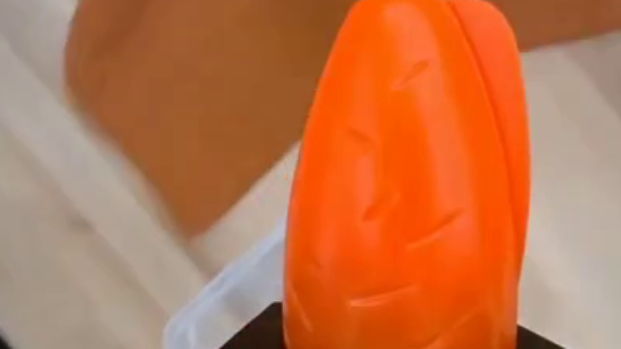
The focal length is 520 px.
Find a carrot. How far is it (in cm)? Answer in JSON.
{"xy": [404, 222], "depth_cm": 6.4}
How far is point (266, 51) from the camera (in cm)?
29.0
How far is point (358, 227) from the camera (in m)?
0.07
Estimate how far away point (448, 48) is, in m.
0.06
